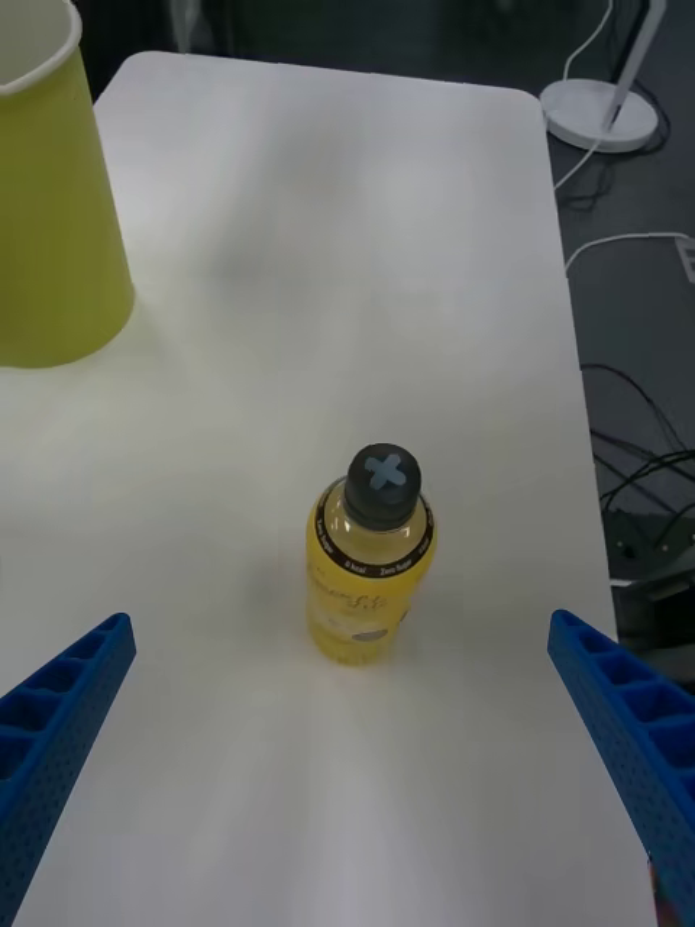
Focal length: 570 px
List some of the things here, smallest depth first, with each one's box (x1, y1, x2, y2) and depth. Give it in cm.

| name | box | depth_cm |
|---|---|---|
| yellow bottle | [307, 443, 436, 665] | 24.2 |
| yellow-green bucket | [0, 0, 133, 366] | 45.7 |
| black cable | [591, 429, 695, 484] | 139.4 |
| black cable | [581, 364, 689, 450] | 142.5 |
| white lamp | [540, 0, 667, 154] | 214.6 |

